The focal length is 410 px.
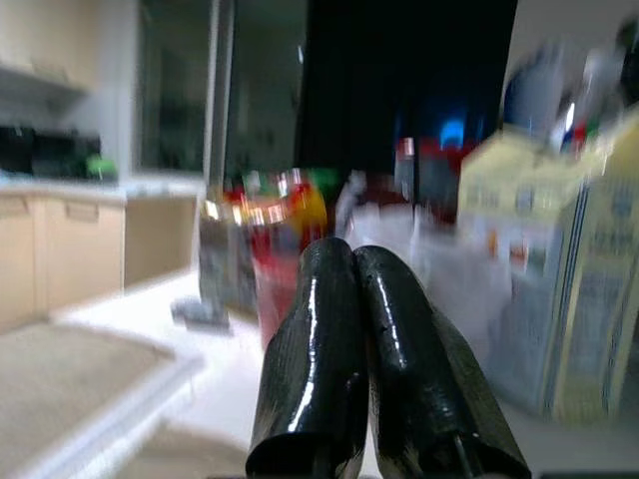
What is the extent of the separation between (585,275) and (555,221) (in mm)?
46

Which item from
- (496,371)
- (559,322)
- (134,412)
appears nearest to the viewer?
(134,412)

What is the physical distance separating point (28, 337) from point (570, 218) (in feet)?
1.468

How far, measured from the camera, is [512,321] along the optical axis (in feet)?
1.023

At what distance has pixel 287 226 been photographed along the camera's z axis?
1.444ft

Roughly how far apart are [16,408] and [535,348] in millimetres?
359

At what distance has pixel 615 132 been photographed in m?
0.296

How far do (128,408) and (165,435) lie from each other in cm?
4.0

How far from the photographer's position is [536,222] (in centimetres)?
30.0

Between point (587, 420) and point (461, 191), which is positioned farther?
point (461, 191)

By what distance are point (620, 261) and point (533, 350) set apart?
0.295 ft

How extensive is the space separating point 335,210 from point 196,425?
29.0 cm

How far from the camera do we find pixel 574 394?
297mm

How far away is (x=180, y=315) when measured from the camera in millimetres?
430

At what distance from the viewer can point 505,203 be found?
333mm

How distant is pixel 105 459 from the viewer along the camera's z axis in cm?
21.5

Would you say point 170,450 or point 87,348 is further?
point 87,348

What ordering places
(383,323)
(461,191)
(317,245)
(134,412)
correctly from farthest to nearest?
(461,191), (134,412), (317,245), (383,323)

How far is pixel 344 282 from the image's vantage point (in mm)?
74

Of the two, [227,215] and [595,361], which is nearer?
[595,361]

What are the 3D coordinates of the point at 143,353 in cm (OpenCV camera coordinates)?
(-14.8, 10.4, 33.8)

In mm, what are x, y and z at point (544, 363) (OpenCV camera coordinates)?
(170, 99, 294)

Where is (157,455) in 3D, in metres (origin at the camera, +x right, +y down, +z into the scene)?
(-0.090, 0.126, 0.221)
